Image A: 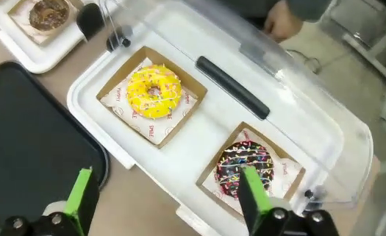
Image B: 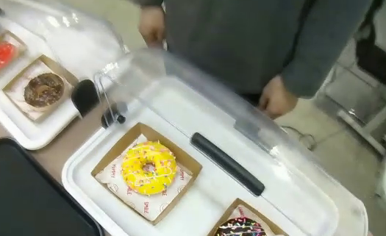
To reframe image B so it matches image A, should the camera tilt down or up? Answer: Down.
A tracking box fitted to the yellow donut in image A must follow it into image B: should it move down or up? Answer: Down.
